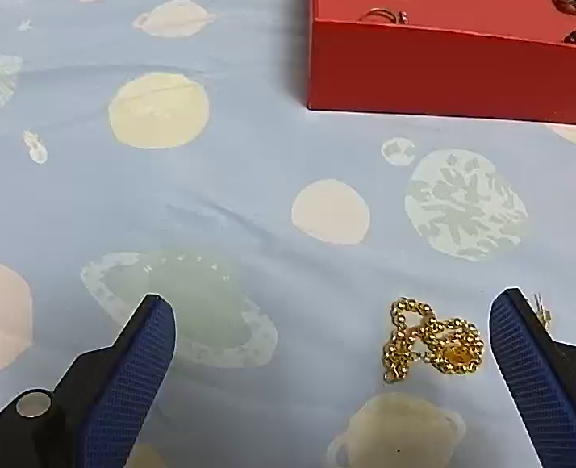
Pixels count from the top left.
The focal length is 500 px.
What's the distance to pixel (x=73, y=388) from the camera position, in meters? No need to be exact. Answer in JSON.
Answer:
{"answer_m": 0.08}
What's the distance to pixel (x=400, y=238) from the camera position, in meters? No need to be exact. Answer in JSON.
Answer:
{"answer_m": 0.18}
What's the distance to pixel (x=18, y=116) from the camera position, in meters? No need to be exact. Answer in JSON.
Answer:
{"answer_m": 0.21}
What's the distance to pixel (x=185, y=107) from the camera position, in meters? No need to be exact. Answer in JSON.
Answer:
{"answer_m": 0.21}
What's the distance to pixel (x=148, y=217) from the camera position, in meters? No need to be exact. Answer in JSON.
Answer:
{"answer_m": 0.18}
